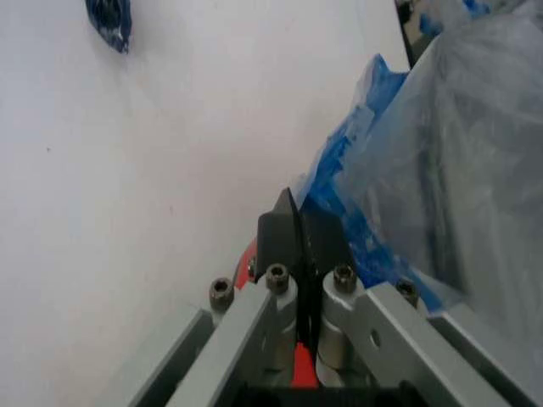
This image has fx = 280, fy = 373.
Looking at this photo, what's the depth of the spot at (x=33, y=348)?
About 31.5 cm.
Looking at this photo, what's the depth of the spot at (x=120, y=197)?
About 34.8 cm.
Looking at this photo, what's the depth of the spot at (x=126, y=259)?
About 35.9 cm.
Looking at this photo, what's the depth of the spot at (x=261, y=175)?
About 45.3 cm.
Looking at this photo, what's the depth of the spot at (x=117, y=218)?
About 34.9 cm.
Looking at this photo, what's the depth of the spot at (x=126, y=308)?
About 36.4 cm.
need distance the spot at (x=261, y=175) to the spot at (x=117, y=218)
About 21.4 cm.
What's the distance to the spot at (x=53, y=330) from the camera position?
About 32.4 cm.
